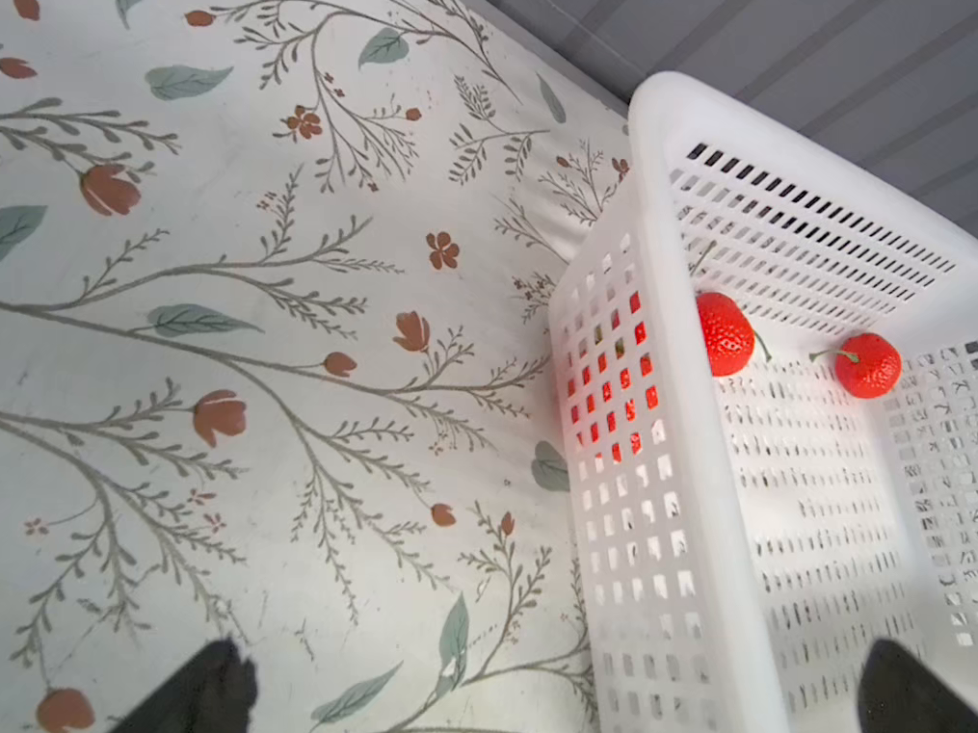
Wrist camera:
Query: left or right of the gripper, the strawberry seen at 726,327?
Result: Right
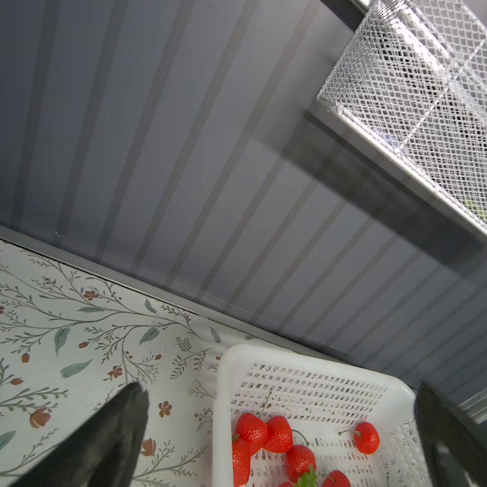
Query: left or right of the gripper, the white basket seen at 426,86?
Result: Right
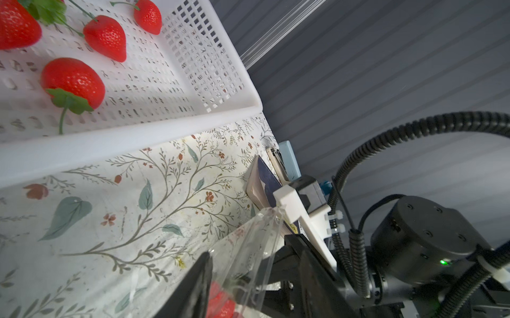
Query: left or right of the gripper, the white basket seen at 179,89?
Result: Left
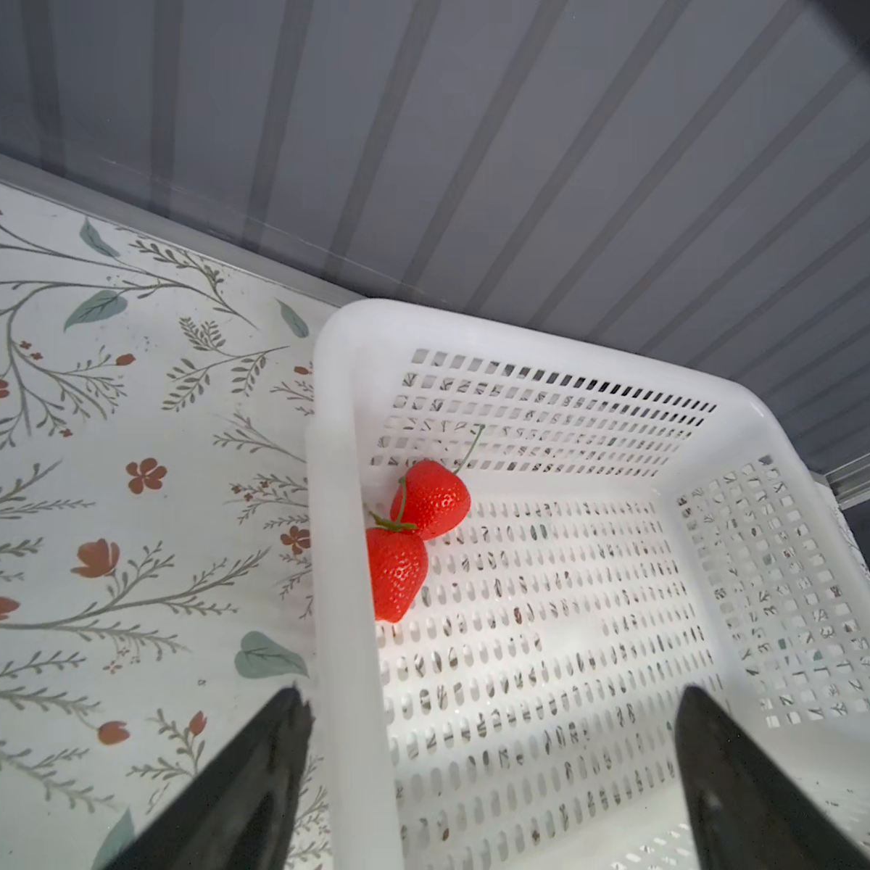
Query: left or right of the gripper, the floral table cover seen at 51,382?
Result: Left
